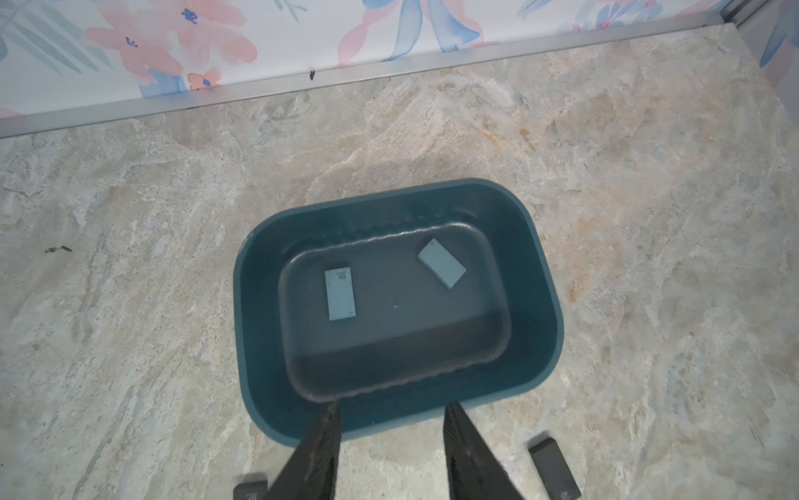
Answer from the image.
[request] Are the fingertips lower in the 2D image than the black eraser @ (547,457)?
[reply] no
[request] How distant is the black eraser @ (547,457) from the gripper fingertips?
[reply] 9.3 inches
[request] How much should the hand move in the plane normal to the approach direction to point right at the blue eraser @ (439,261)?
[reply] 1.8 inches to the right; 1.7 inches down
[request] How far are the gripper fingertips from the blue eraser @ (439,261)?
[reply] 7.6 inches
